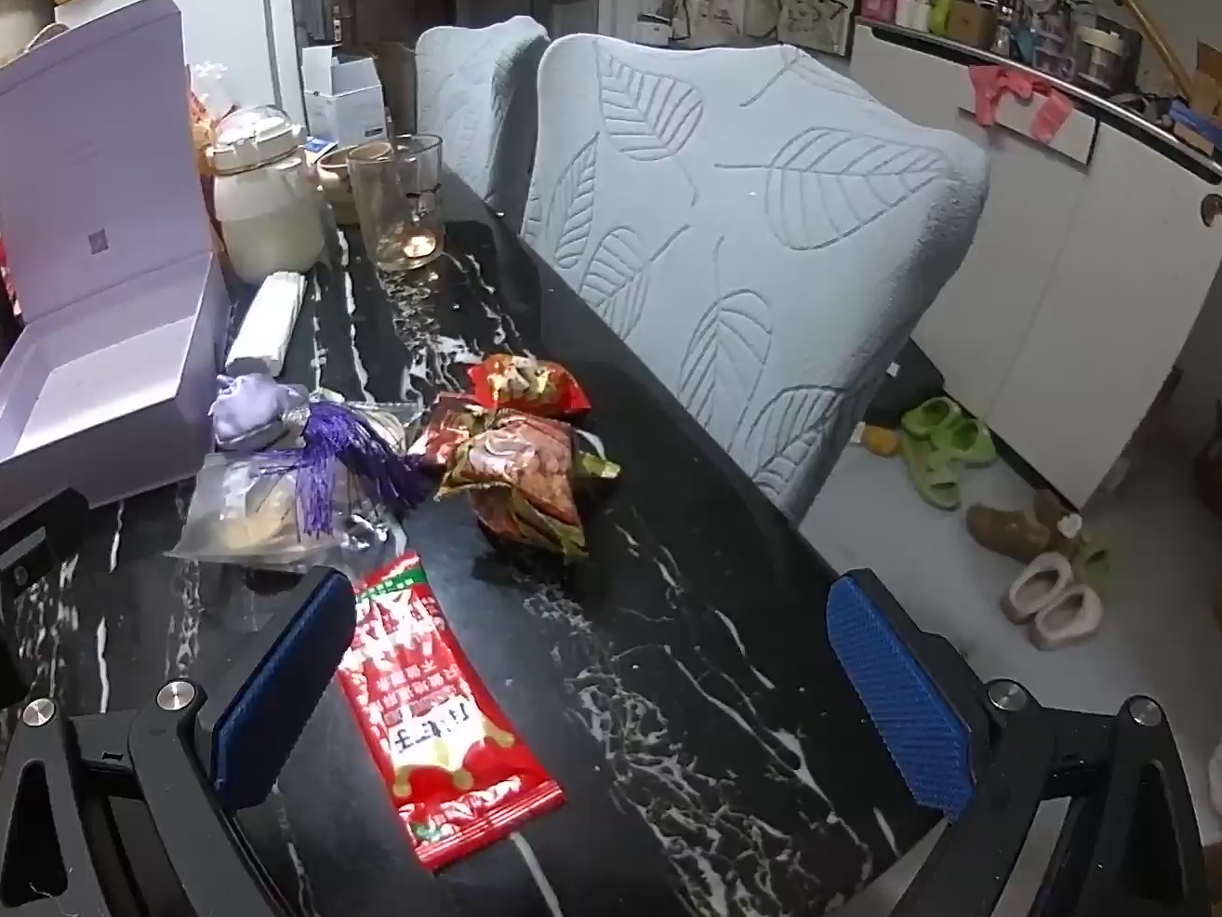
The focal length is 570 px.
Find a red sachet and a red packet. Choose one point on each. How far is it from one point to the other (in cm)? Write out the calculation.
Red sachet: at (538, 387), depth ≈ 31.6 cm
Red packet: at (456, 769), depth ≈ 17.4 cm
Offset in the image plane ≈ 14.4 cm
Depth offset = 31.6 - 17.4 = 14.2 cm
Straight-line distance = √(offset in the image plane² + depth offset²) = √(14.4² + 14.2²) = 20.2 cm
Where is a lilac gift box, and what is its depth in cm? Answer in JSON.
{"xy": [99, 400], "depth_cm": 33.0}
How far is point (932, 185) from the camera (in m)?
0.223
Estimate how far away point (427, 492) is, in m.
0.288
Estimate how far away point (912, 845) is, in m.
0.146
